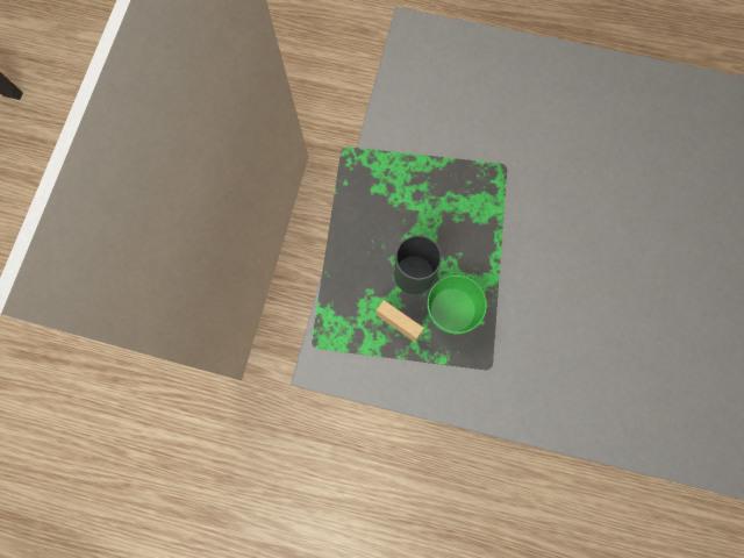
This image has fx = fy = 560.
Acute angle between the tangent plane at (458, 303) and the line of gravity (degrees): 90
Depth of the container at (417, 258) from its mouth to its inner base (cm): 12.3
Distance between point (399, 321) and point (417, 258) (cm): 15.4
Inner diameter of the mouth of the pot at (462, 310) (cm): 10.6
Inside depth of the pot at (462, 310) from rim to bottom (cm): 5.8
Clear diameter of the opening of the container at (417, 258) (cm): 7.7
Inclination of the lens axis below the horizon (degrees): 76
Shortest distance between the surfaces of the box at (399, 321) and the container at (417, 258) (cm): 4.7
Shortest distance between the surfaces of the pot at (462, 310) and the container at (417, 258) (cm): 0.9
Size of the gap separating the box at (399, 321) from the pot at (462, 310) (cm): 2.1
